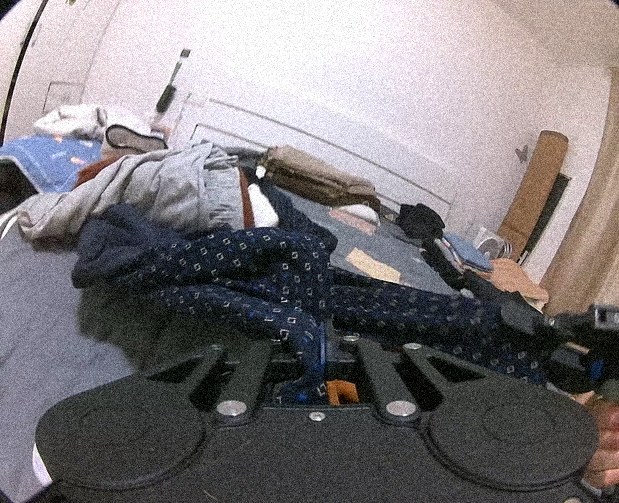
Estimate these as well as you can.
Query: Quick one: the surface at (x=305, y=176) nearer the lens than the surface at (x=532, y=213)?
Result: Yes.
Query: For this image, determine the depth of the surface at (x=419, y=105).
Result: 1.63 m.
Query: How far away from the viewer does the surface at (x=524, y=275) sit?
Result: 1.55 m.
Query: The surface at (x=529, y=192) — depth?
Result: 1.69 m.
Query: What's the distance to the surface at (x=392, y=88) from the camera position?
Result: 1.58 m.
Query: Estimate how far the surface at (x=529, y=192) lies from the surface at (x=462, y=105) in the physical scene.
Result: 0.81 m.
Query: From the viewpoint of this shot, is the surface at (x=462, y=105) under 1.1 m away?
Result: No.
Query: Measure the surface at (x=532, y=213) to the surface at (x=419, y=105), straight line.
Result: 1.11 m.
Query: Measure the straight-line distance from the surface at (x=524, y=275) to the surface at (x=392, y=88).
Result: 1.49 m.
